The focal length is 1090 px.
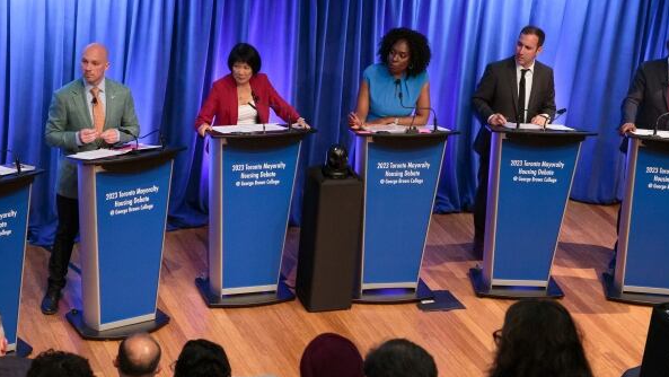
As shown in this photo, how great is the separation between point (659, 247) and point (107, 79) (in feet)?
11.3

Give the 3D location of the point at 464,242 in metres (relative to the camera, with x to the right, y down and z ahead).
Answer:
(0.92, 0.38, 7.74)

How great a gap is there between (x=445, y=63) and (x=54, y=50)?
113 inches

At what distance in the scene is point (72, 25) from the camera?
22.5ft

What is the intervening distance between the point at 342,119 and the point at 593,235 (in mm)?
2044

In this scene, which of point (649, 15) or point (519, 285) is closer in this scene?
point (519, 285)

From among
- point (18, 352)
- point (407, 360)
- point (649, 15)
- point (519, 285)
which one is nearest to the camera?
point (407, 360)

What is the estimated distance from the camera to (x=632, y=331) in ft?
21.1

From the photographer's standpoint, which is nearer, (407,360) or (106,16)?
(407,360)

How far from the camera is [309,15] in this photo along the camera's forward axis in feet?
24.7

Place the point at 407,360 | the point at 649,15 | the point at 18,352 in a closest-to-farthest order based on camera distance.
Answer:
the point at 407,360
the point at 18,352
the point at 649,15

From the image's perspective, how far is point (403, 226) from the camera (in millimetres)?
6472

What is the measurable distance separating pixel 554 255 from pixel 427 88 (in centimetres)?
139

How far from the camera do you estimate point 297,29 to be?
7546mm

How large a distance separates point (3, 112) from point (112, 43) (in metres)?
0.82

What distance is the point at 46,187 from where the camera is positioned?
7207mm

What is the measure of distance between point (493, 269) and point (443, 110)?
6.02 ft

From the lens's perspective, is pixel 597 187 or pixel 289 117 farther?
pixel 597 187

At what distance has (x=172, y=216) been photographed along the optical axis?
25.1 ft

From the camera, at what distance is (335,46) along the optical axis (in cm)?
765

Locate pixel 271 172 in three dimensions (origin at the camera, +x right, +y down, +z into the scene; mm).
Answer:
(-356, -92, 6137)

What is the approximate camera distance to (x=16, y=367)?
4.00 meters

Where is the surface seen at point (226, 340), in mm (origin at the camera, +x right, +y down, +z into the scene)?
(-595, 834, 5962)
